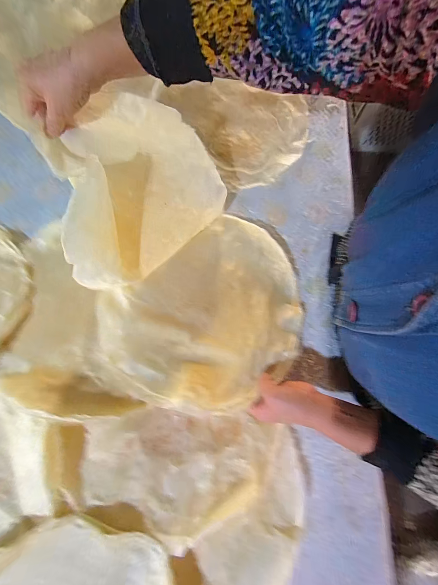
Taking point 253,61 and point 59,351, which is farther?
point 59,351

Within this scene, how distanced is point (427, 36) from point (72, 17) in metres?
0.790

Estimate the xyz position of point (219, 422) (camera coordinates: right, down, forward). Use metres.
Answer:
(0.001, 0.214, 0.417)

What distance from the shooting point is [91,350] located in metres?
0.428

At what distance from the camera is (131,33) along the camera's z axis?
25.9cm

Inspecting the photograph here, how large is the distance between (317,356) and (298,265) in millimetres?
178

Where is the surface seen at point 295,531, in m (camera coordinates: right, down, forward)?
(0.114, 0.356, 0.378)

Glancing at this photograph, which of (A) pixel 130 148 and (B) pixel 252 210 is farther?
(B) pixel 252 210

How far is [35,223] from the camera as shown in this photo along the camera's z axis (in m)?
0.507

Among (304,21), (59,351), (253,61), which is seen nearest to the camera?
(304,21)

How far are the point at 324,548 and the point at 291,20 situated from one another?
2.111ft

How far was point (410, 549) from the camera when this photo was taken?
0.882m

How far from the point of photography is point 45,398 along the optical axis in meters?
0.379

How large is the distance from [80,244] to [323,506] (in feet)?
1.762

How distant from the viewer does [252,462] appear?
0.394m

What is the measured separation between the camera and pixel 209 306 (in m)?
0.461

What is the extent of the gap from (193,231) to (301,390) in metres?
0.328

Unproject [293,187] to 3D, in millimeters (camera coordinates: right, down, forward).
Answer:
(159, -222, 537)

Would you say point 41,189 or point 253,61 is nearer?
point 253,61

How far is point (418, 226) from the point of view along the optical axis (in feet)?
0.684

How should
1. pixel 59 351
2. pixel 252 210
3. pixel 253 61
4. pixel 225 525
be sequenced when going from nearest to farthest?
pixel 253 61
pixel 225 525
pixel 59 351
pixel 252 210

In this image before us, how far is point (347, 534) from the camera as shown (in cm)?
38.7

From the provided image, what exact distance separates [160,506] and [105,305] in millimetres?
323
